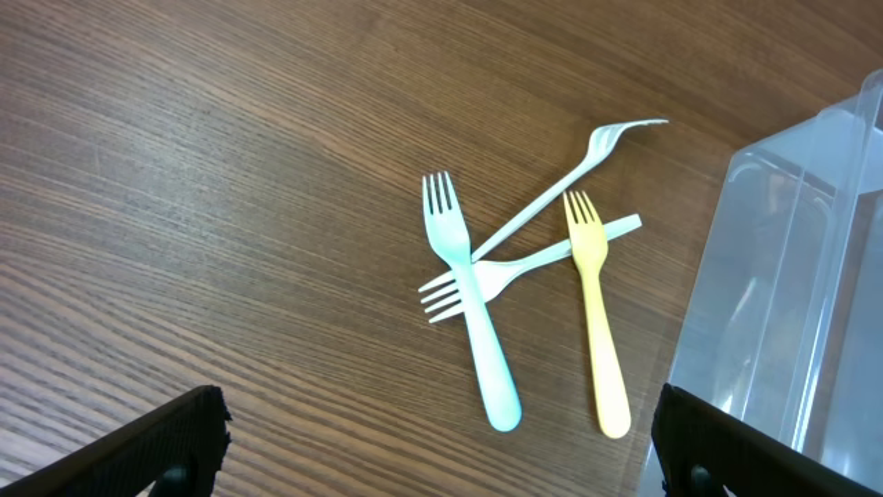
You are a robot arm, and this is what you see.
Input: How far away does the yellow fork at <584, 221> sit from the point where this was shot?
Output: 11.5 in
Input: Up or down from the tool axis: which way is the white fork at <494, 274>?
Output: down
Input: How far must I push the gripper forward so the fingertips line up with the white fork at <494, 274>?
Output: 6.6 in
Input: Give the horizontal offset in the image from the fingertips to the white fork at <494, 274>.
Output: 1.3 in right
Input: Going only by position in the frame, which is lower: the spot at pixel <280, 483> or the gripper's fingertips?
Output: the spot at pixel <280, 483>
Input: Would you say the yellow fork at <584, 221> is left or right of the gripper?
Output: right
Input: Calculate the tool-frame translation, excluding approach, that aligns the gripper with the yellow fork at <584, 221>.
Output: 3.7 in right; 1.6 in down
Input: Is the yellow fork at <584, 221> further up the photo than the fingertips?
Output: yes
